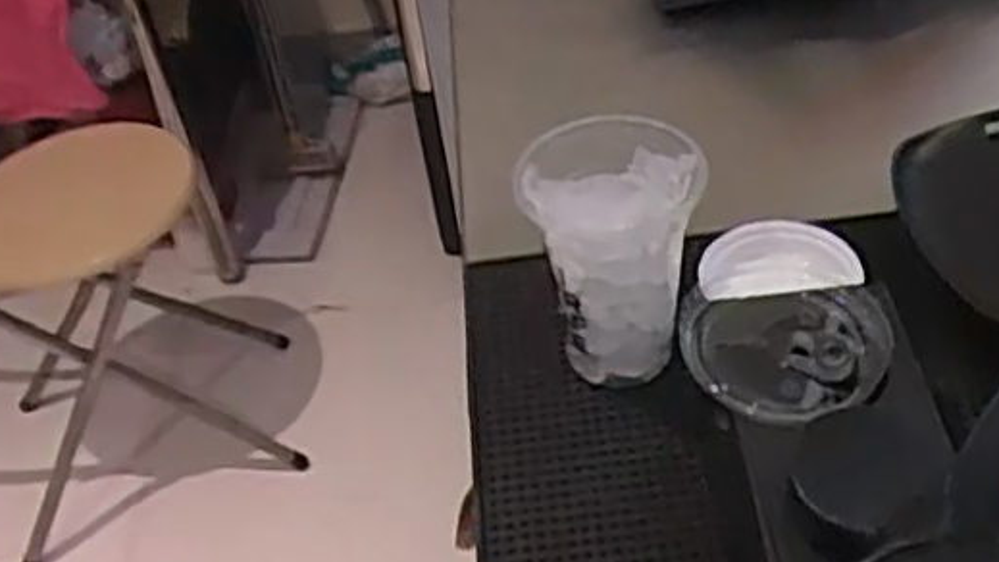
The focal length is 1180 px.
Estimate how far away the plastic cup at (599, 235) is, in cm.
62.3
